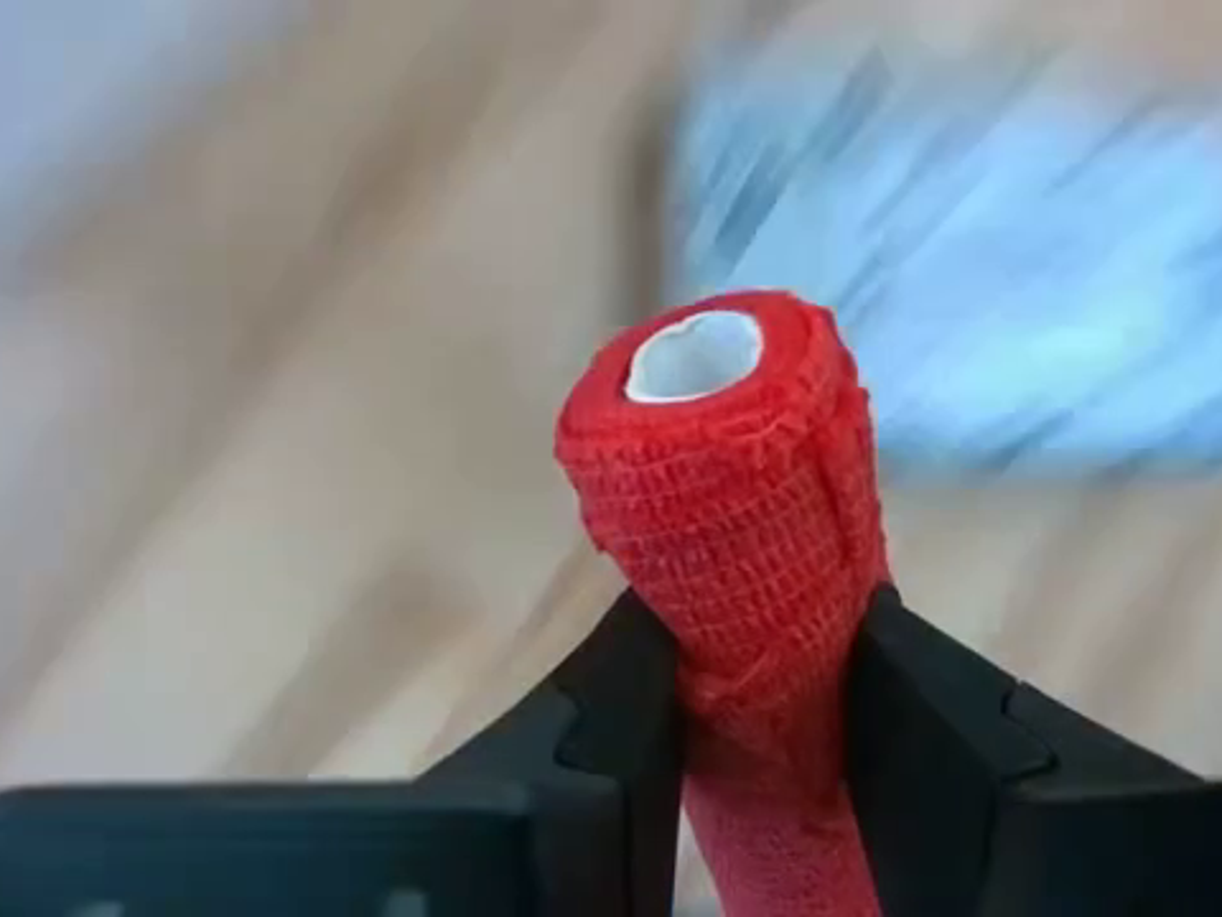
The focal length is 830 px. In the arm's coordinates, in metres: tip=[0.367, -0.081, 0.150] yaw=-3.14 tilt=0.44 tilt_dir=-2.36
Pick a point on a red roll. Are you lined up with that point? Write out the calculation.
Red roll: pixel (729, 520)
Where the gripper would land: (559, 508)
Gap right in the image ≈ -0.015 m (as if seen from straight overhead; perspective puts the point's pixel right of the landing spot)
Gap up in the image ≈ 0.015 m
Image right, in the arm's axes = (cos(yaw), sin(yaw)) = (cos(-3.14), sin(-3.14)) = (-1.000, -0.002)
Image up, in the arm's axes = (-sin(yaw), cos(yaw)) = (0.002, -1.000)
Move = gap right * image right + gap up * image up = -0.015 * (-1.000, -0.002) + 0.015 * (0.002, -1.000) = (0.015, -0.015) m
Goal = tip + move = (0.367, -0.081) + (0.015, -0.015) = (0.382, -0.096) m
Length of the move = sqrt(0.015^2 + (-0.015)^2) = 0.021 m
Lined up (within 0.02 m)? 0.021 >= 0.02, so no
